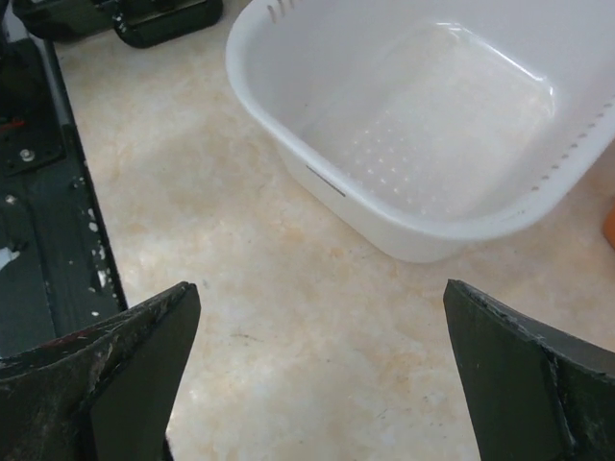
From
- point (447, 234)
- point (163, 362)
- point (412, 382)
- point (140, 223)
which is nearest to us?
point (163, 362)

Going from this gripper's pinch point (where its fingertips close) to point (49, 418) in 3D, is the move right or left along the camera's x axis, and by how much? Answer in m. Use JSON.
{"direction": "left", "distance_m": 0.048}

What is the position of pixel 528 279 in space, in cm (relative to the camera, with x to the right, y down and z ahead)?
(21.6, 4.7, 39.2)

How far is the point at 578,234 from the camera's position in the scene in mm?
404

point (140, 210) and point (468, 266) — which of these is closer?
point (468, 266)

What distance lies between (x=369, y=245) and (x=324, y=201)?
64mm

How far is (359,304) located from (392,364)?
6.2 cm

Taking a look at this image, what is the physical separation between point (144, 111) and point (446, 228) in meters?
0.400

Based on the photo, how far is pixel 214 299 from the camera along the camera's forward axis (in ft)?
1.356

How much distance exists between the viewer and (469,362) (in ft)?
0.398

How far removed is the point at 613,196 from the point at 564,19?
0.192 m

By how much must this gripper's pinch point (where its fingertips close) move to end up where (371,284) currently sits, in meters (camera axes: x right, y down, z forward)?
(0.058, 0.032, 0.256)

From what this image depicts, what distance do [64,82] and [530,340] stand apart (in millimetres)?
608

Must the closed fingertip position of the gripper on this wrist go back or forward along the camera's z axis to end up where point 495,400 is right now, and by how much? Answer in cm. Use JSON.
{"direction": "back", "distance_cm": 4.6}

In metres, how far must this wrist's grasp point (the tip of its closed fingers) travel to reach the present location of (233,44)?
0.263

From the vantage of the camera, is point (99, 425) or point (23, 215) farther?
point (23, 215)

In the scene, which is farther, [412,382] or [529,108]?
[529,108]

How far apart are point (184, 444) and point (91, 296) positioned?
0.171 m

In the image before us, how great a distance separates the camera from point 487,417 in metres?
0.107

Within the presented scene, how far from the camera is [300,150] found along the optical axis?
30.0 centimetres

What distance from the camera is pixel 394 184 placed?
44.1 cm

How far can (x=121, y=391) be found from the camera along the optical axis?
9.6 cm

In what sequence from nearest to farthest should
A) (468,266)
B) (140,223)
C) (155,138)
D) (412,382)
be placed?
(412,382), (468,266), (140,223), (155,138)

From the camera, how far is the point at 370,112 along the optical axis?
0.479 m

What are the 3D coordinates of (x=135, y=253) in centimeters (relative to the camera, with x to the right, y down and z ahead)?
(-17.7, 2.3, 43.9)

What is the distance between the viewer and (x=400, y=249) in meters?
0.385

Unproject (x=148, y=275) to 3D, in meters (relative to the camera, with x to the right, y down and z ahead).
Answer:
(-0.160, 0.045, 0.429)
